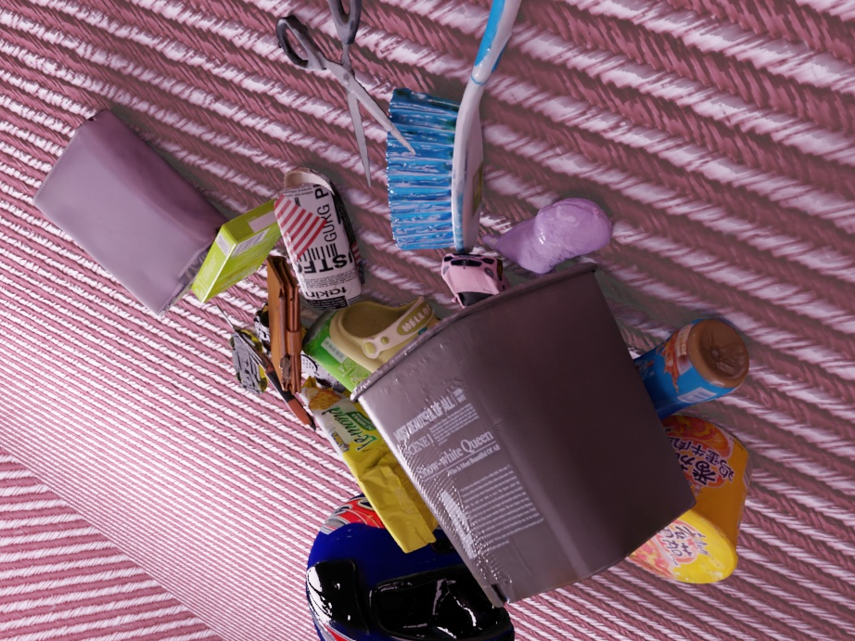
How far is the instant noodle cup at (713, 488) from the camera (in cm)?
81.5
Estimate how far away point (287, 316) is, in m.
0.946
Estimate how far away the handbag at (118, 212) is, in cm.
97.3
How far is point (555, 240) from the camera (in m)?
0.693
